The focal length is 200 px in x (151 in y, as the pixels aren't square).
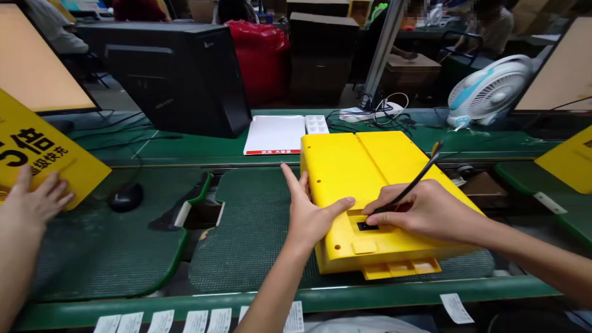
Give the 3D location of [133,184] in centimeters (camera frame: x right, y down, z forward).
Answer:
(-42.6, 6.5, 54.9)

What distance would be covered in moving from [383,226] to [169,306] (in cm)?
37.7

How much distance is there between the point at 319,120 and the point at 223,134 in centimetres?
34.7

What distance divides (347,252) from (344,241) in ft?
0.05

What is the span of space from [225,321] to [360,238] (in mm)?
276

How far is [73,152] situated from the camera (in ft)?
1.70

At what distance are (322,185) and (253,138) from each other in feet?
1.44

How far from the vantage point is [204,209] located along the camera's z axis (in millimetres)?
670

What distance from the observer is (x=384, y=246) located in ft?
0.75

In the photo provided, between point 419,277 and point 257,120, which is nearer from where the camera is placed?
point 419,277

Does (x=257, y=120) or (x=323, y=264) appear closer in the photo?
(x=323, y=264)

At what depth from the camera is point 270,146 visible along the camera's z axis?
2.111ft

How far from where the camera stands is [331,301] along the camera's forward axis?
311 millimetres

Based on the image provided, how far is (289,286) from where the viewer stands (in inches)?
8.99

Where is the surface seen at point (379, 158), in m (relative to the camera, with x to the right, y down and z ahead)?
(0.156, -0.019, 0.371)

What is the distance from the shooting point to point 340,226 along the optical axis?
25.6cm

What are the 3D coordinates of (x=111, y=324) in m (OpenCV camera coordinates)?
(-0.279, 0.319, 0.297)

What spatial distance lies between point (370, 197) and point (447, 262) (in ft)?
0.92

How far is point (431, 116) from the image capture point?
89.2cm

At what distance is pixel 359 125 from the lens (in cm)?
79.6
